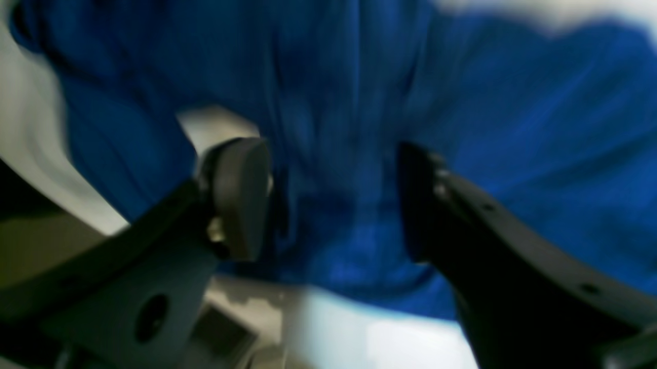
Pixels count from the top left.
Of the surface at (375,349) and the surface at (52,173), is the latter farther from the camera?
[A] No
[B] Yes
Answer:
[B]
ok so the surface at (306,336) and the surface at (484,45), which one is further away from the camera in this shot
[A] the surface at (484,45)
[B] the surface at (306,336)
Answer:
[B]
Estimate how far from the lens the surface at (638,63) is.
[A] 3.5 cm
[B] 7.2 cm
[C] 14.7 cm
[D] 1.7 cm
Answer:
[C]
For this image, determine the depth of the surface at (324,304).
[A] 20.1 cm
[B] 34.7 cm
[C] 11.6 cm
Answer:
[A]
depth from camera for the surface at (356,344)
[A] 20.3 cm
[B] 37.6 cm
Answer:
[A]
